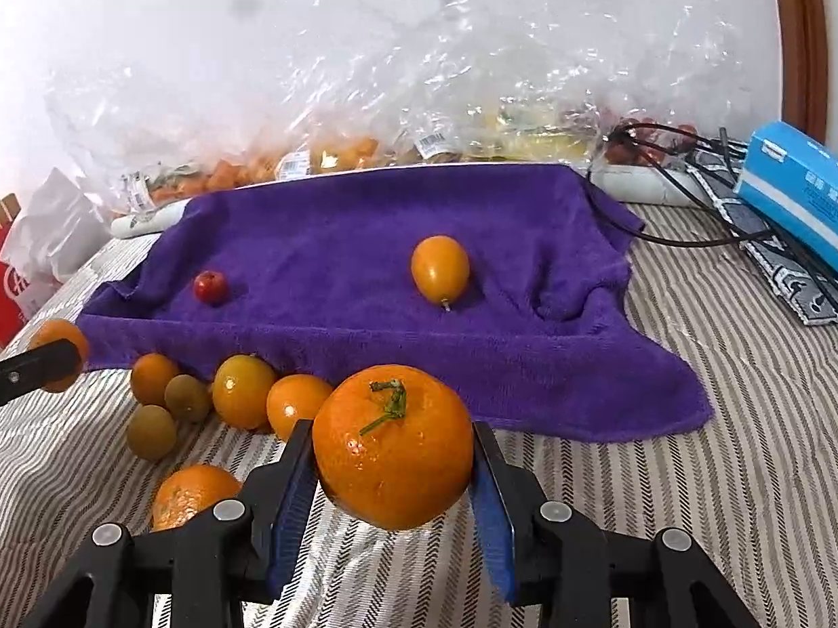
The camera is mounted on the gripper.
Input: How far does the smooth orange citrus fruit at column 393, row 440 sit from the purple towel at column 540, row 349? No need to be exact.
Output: 8 centimetres
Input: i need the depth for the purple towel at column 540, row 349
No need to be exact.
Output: 15 centimetres
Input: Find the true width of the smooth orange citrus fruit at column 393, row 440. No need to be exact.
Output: 4 centimetres
